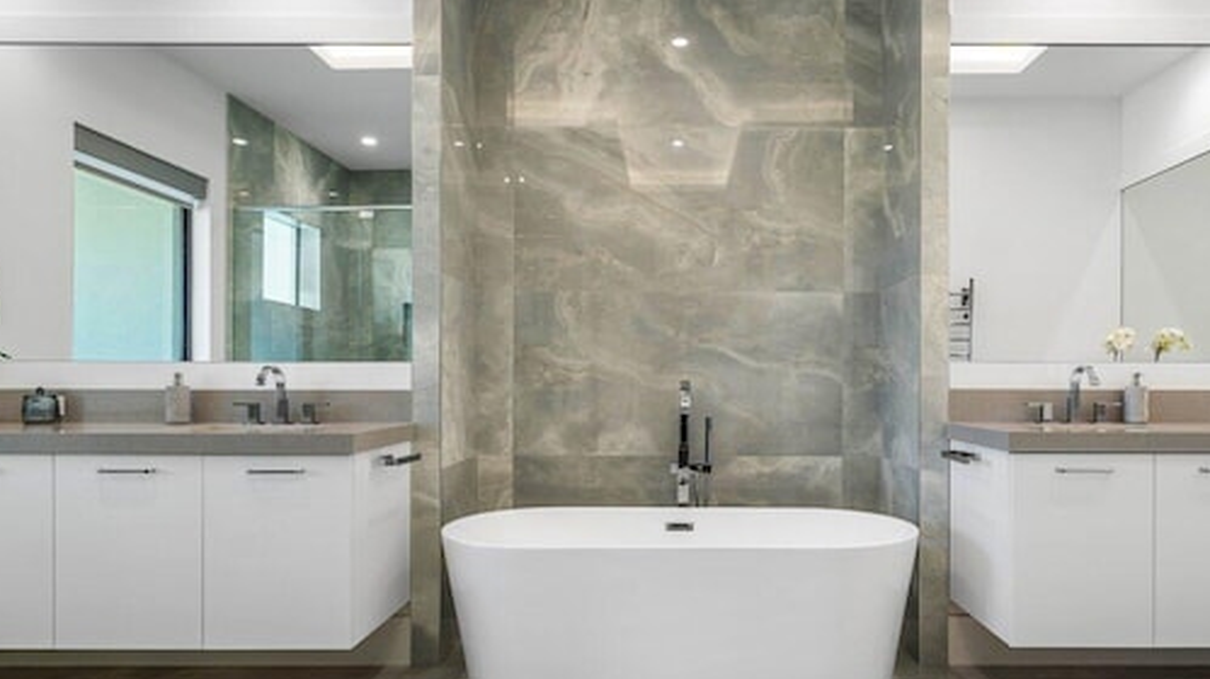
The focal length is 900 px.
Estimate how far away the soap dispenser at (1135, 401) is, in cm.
332.0
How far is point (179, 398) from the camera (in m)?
3.252
